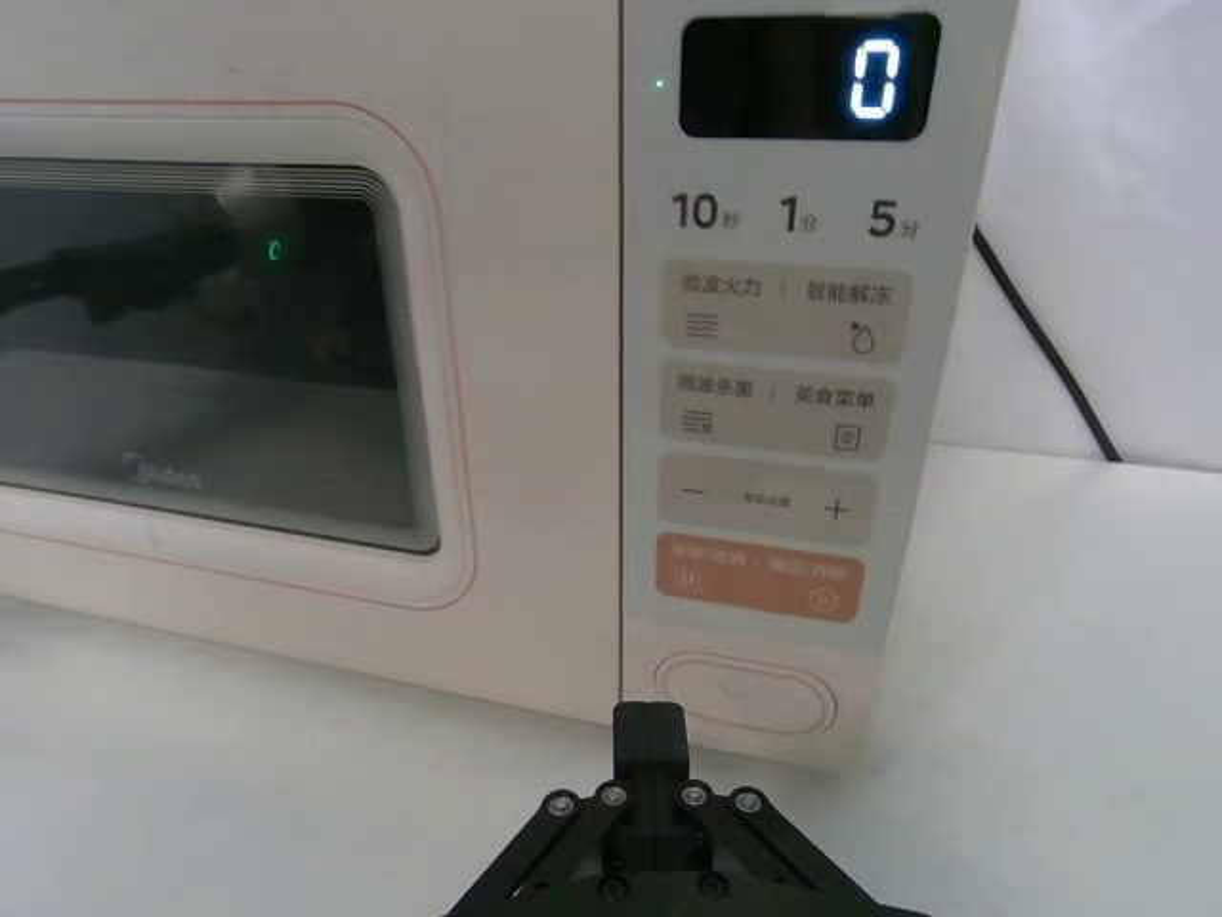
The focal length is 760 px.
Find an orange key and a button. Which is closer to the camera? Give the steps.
Orange key: pixel (758, 575), depth ≈ 21.4 cm
Button: pixel (745, 694), depth ≈ 23.6 cm
Compare the depths: 21.4 < 23.6
Closer to the camera: orange key
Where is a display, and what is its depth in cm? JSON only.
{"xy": [810, 79], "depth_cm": 15.5}
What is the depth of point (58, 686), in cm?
30.0
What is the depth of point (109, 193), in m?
0.216
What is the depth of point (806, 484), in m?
0.197
